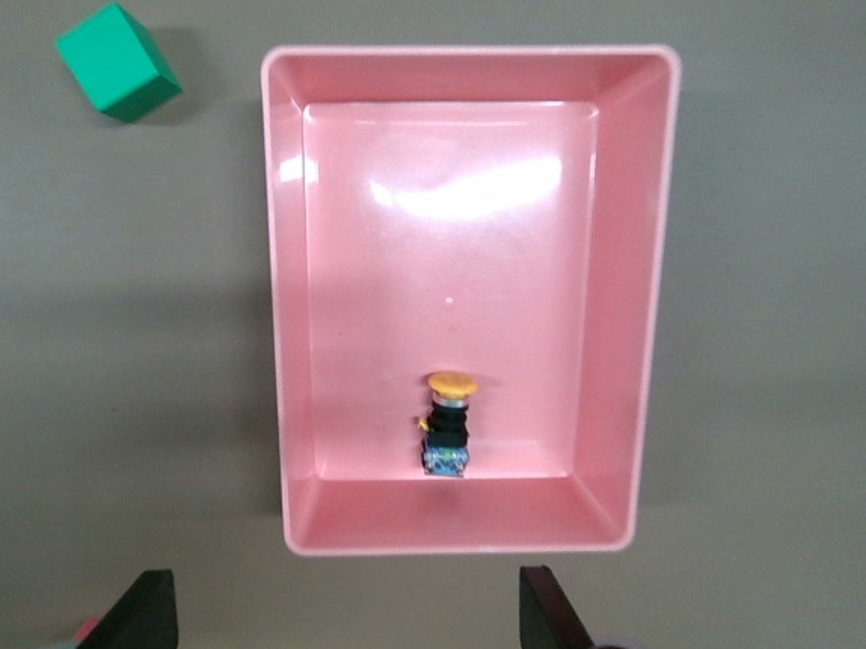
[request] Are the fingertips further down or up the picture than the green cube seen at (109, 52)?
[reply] Down
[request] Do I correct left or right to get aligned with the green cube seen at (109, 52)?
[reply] Left
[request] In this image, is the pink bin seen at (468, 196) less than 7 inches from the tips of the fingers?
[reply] No
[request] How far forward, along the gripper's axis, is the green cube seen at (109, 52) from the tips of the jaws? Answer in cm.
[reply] Around 23.8 centimetres
